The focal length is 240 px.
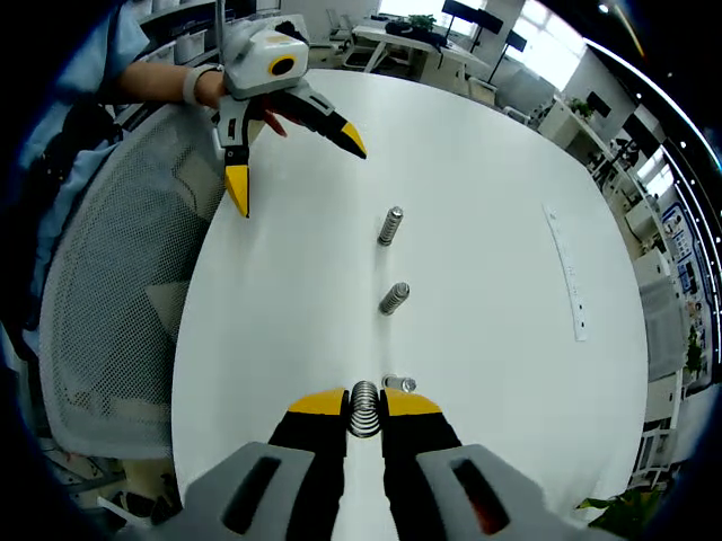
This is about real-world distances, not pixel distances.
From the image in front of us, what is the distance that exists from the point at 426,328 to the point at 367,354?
0.072 metres

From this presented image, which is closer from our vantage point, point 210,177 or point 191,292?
point 191,292

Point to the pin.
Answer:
[395,384]

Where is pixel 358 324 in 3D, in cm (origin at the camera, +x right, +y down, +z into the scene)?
(-0.8, 4.7, 24.3)

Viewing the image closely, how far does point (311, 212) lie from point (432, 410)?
10.37 inches

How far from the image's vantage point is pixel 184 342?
7.91 inches

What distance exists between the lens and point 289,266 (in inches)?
10.04

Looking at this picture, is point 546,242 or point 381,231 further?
point 546,242

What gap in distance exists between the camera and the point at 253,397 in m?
0.196

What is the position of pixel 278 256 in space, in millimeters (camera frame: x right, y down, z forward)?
(-99, -26, 257)

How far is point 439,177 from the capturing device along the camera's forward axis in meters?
0.353

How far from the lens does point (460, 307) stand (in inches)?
10.58

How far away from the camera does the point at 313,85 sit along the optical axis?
0.445 meters

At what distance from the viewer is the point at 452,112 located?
1.588ft

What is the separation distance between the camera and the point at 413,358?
23.7cm

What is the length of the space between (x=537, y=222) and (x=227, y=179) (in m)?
0.494

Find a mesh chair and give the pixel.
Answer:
(107, 306)

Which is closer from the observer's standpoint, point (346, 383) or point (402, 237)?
point (346, 383)

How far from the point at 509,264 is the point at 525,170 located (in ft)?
1.042
